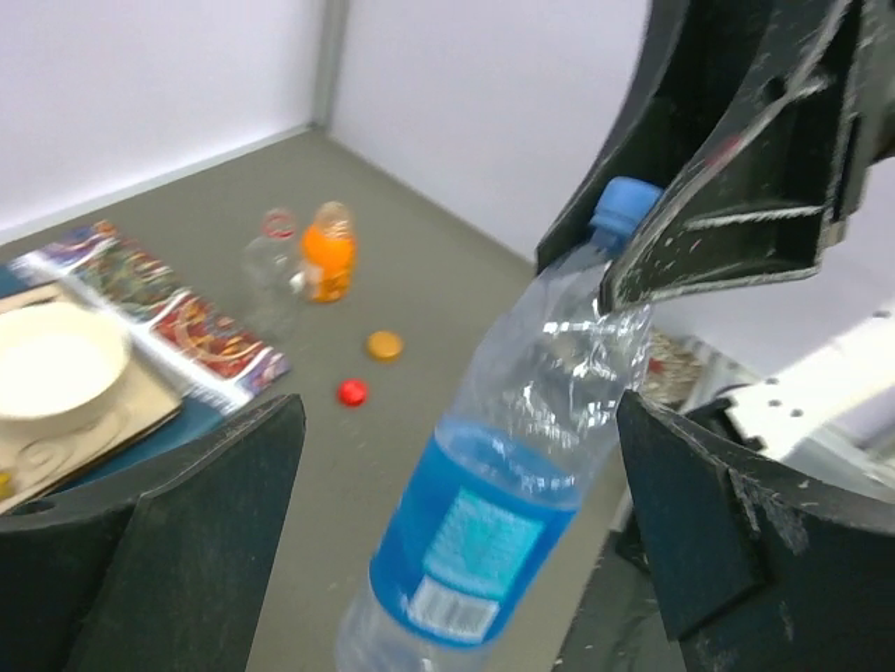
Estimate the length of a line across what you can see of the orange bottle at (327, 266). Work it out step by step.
Real size ≈ 11.7 cm
Edge pixels: (327, 203), (327, 301)
Apparent size = 301 − 203 = 98 px
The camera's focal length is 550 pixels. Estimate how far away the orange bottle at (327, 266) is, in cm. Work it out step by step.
Depth = focal length × real size ÷ apparent size = 550 × 11.7 ÷ 98 = 65.7 cm
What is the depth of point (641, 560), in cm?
54.7
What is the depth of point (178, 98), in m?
0.713
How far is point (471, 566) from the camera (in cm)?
19.0
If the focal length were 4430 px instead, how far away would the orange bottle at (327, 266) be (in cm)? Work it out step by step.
Depth = focal length × real size ÷ apparent size = 4430 × 11.7 ÷ 98 = 528.9 cm
